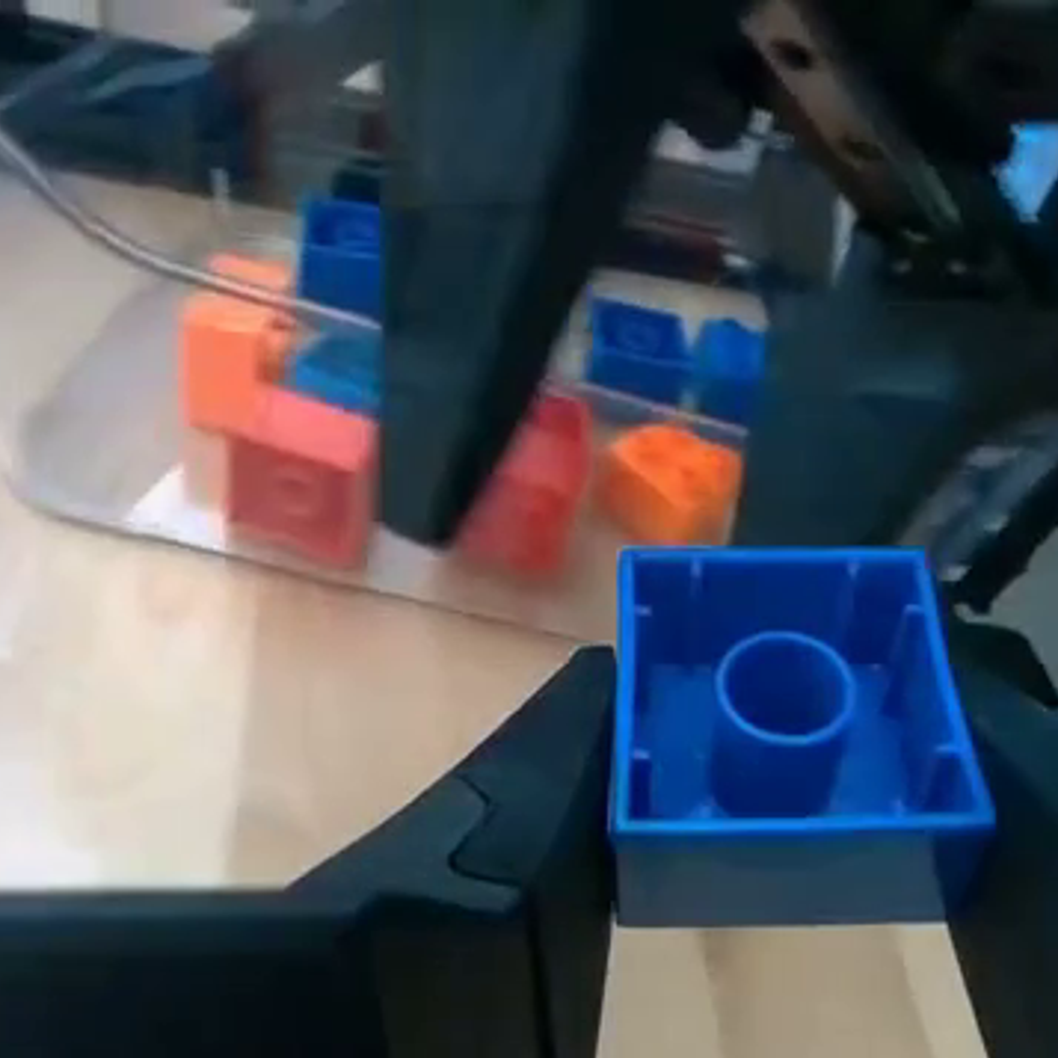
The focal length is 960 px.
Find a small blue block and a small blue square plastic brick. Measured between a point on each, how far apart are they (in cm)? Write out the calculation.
Small blue block: at (641, 351), depth ≈ 30.9 cm
Small blue square plastic brick: at (798, 789), depth ≈ 8.5 cm
Offset across the image ≈ 8.6 cm
Depth offset = 30.9 − 8.5 = 22.4 cm
Total distance = √(offset across the image² + depth offset²) = √(8.6² + 22.4²) = 24.0 cm
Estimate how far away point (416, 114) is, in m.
0.105
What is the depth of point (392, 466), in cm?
10.5
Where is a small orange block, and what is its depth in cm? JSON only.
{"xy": [674, 475], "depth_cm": 27.6}
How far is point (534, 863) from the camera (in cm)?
6.3
